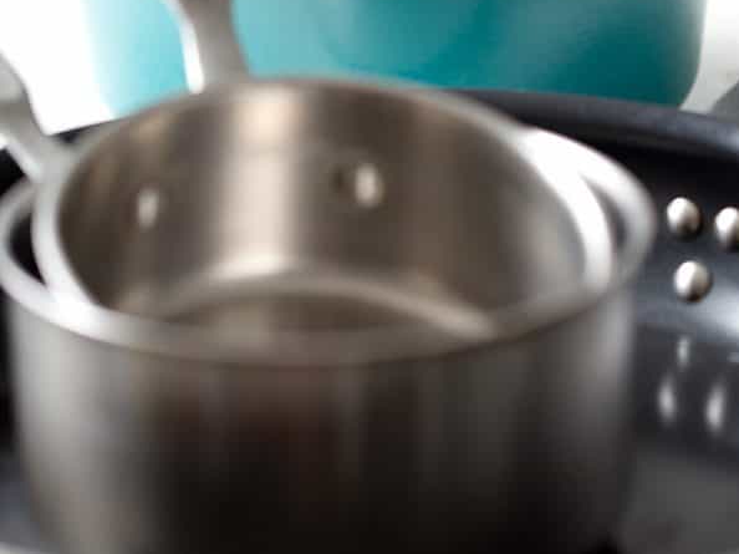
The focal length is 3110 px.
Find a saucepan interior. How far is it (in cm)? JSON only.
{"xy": [330, 213], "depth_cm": 87.3}
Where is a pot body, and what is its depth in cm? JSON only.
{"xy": [431, 0], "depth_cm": 100.5}
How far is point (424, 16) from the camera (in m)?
1.009
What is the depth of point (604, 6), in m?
1.034
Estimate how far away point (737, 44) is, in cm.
119.5
